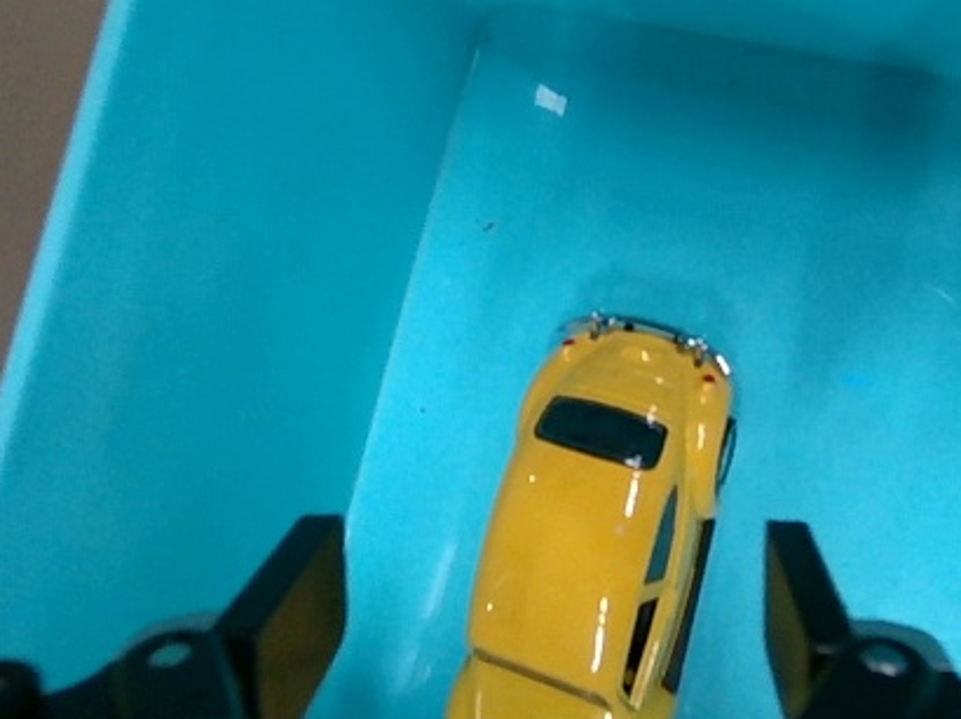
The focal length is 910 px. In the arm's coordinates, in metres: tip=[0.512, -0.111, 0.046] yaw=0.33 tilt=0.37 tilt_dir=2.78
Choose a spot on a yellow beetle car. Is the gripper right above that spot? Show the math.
Yellow beetle car: at (601, 525)
Where the gripper would land: (591, 534)
Offset right in the picture ≈ 0.003 m
Offset up in the picture ≈ 0.001 m
Picture right, in the arm's axes = (cos(yaw), sin(yaw)) = (cos(0.33), sin(0.33)) = (0.946, 0.324)
Picture up, in the arm's axes = (-sin(yaw), cos(yaw)) = (-0.324, 0.946)
Move = offset right · picture right + offset up · picture up = 0.003 · (0.946, 0.324) + 0.001 · (-0.324, 0.946) = (0.003, 0.002) m
New position = tip + move = (0.512, -0.111) + (0.003, 0.002) = (0.515, -0.109) m
Distance to move = √(0.003² + 0.002²) = 0.004 m
Lined up (within 0.02 m)? 0.004 < 0.02, so yes
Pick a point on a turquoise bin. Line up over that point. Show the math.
Turquoise bin: at (929, 80)
Where the gripper would land: (591, 534)
Offset right in the picture ≈ 0.070 m
Offset up in the picture ≈ 0.094 m
Picture right, in the arm's axes = (cos(yaw), sin(yaw)) = (cos(0.33), sin(0.33)) = (0.946, 0.324)
Picture up, in the arm's axes = (-sin(yaw), cos(yaw)) = (-0.324, 0.946)
Move = offset right · picture right + offset up · picture up = 0.070 · (0.946, 0.324) + 0.094 · (-0.324, 0.946) = (0.036, 0.112) m
New position = tip + move = (0.512, -0.111) + (0.036, 0.112) = (0.548, 0.001) m
Distance to move = √(0.036² + 0.112²) = 0.118 m
Lined up to begin with (within 0.02 m)? 0.118 ≥ 0.02, so no
